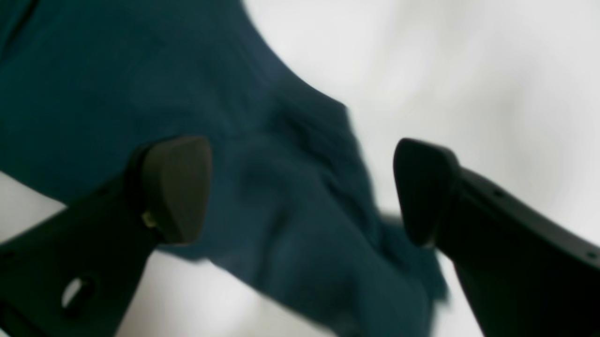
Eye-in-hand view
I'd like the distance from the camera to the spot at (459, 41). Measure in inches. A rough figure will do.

9

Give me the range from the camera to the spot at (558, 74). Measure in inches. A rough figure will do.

8

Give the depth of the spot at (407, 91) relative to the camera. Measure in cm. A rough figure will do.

22

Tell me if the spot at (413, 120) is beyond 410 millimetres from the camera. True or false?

False.

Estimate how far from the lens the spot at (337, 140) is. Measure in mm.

226

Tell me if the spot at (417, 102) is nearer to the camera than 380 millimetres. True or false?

True.

